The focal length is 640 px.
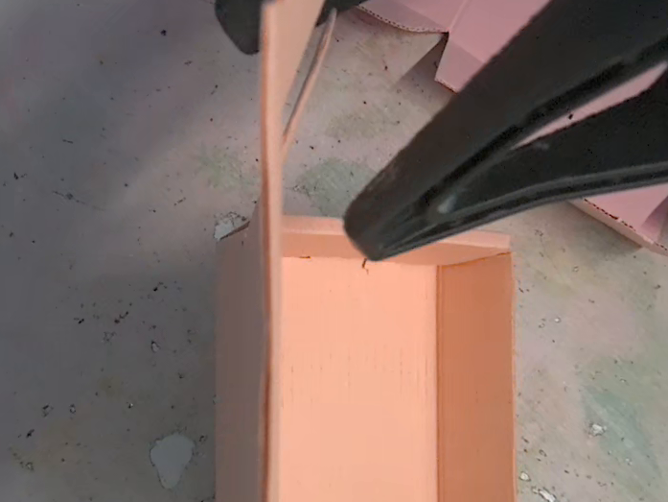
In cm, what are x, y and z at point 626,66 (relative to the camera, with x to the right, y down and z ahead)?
(3.8, -2.2, 9.4)

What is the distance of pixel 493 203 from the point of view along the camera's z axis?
0.12m

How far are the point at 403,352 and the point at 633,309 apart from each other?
143mm

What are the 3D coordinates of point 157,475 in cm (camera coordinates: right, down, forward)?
(-7.8, 9.2, 26.5)

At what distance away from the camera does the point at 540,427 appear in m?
0.31

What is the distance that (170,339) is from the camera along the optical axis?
0.29 meters

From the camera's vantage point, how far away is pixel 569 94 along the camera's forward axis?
98mm

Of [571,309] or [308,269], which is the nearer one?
[308,269]

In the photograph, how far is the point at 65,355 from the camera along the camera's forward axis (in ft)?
0.90

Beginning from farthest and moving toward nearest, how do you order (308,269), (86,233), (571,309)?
(571,309) > (86,233) > (308,269)

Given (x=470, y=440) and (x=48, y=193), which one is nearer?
(x=470, y=440)

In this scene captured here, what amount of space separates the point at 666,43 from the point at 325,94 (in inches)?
10.30

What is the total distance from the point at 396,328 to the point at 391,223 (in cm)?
15.2

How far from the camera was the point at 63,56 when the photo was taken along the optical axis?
1.061 feet

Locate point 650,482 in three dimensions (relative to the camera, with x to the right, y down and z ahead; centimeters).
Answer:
(14.6, 10.3, 31.1)

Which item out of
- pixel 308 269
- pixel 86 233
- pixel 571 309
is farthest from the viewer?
pixel 571 309

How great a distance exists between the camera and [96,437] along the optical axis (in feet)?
0.87

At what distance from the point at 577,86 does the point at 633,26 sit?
10 millimetres

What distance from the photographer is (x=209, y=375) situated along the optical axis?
0.28 meters

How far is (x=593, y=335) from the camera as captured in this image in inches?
13.00

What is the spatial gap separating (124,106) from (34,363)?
126mm

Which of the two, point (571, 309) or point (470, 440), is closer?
point (470, 440)

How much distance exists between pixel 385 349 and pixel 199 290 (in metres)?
0.09
